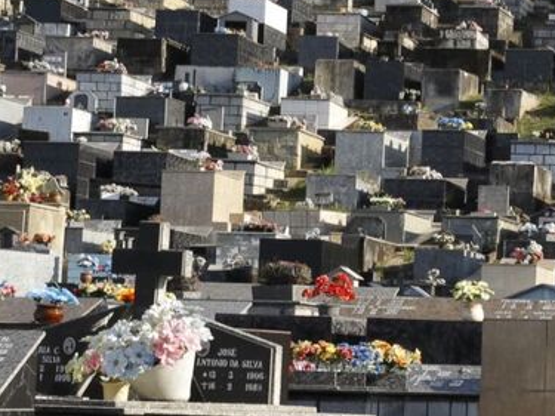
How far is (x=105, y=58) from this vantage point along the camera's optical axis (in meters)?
41.0

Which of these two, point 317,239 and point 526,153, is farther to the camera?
point 526,153

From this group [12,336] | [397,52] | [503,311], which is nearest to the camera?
[12,336]

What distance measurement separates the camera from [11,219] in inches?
1061

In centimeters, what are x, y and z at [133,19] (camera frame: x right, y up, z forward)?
(-277, 362, 4412)

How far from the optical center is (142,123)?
35.8m

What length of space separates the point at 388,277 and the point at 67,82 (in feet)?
42.9

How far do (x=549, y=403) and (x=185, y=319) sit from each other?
104 inches

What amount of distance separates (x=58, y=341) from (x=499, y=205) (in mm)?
20915

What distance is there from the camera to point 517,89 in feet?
131

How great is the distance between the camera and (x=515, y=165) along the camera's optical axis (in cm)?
3290

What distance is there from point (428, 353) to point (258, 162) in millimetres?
17216

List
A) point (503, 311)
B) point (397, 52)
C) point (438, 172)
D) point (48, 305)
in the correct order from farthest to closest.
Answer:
1. point (397, 52)
2. point (438, 172)
3. point (503, 311)
4. point (48, 305)

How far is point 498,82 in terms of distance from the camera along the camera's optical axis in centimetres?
4146

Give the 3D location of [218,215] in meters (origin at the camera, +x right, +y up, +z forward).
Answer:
(-0.79, -0.10, 30.60)

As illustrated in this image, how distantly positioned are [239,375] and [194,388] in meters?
0.24

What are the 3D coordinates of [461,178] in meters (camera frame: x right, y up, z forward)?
(2.70, 0.43, 33.66)

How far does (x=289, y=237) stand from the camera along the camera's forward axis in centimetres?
2687

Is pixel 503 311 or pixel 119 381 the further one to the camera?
pixel 503 311

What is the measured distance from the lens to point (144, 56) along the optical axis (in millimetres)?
40681

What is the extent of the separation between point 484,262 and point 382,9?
22925 millimetres

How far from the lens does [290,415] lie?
1107 cm

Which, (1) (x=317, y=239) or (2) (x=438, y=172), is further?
(2) (x=438, y=172)
